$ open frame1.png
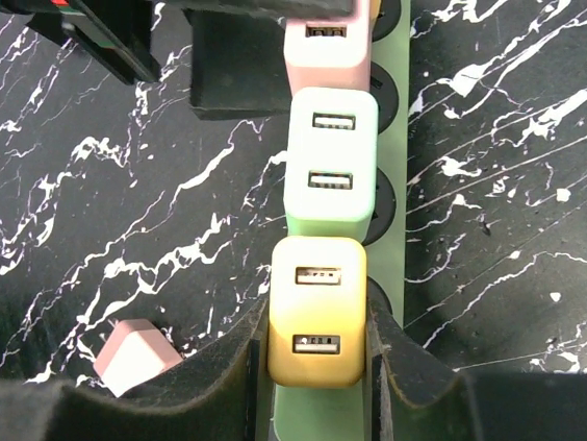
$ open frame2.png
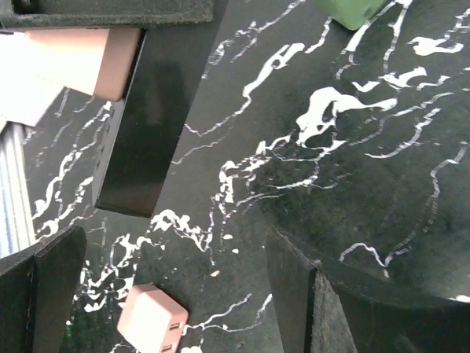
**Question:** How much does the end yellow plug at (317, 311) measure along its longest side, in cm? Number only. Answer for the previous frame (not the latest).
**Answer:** 3.9

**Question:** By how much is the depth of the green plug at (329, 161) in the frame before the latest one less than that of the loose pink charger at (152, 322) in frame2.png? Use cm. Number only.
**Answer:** 12.6

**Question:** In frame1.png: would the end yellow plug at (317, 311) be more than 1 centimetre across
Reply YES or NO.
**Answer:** YES

